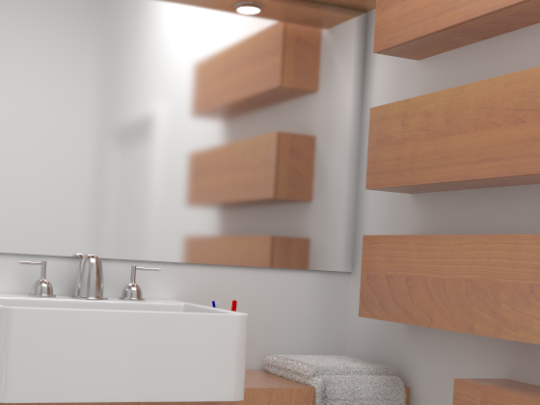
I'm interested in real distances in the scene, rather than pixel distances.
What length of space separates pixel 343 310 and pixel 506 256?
941 millimetres

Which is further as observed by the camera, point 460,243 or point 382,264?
point 382,264

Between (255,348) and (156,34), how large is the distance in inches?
41.1

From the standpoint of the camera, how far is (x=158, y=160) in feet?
8.62

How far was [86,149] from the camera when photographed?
2.52 m

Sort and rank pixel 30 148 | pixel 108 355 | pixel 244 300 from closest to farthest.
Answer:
pixel 108 355, pixel 30 148, pixel 244 300

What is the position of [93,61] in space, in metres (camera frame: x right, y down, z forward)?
(-0.53, -0.42, 2.54)

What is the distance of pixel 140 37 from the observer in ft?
8.58

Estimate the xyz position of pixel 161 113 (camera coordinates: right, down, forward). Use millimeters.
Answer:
(-335, -275, 2637)

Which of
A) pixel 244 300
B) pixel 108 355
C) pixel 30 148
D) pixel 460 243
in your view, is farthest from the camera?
pixel 244 300

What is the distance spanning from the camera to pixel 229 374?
6.96 ft

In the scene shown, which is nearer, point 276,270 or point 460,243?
point 460,243

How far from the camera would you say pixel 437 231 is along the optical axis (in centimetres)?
256

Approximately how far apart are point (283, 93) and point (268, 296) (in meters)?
0.67

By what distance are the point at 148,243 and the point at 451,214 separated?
0.90 meters

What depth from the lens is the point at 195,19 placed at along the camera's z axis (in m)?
2.70

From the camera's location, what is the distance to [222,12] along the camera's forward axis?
2745mm

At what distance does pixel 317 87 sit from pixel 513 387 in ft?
4.02

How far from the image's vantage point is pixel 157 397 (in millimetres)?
2032

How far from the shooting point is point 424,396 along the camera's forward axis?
2535 millimetres

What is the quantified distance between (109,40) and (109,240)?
23.6 inches

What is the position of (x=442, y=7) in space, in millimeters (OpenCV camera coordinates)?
(452, -516, 2363)

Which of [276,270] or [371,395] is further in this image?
[276,270]
